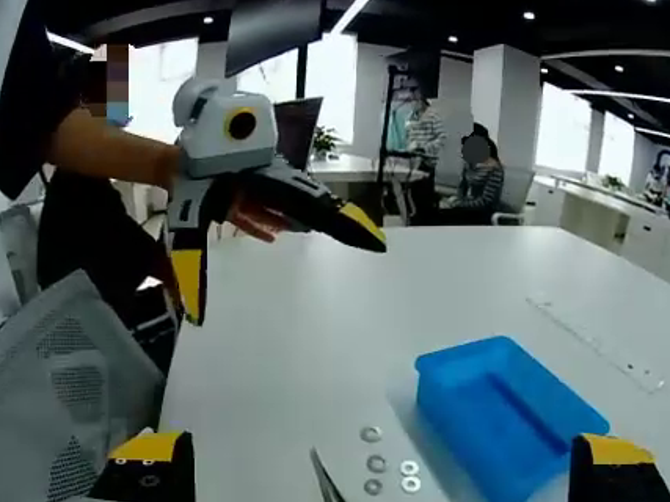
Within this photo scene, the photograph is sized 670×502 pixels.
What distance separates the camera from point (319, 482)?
0.729 ft

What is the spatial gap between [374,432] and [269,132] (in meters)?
0.281

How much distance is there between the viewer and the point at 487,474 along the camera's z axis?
0.192 meters

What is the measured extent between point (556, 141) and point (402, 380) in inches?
222.39

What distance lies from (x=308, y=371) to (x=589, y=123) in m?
6.541

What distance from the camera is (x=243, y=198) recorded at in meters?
0.292

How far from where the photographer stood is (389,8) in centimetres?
327.5

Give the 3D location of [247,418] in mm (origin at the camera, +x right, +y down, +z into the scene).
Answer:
(-92, 161, 290)

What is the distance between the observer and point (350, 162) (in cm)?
296.6

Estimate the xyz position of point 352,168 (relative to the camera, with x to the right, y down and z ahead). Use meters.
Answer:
(0.120, -0.632, 2.483)

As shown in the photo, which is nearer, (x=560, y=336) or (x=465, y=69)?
(x=560, y=336)

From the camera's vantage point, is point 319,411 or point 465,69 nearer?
point 319,411

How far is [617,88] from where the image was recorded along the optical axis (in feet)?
11.130

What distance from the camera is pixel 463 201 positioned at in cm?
220.3

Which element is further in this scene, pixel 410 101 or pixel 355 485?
pixel 410 101

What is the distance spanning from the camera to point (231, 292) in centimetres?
54.6

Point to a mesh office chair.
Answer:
(14, 424)

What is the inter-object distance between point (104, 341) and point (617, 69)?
18.411 feet
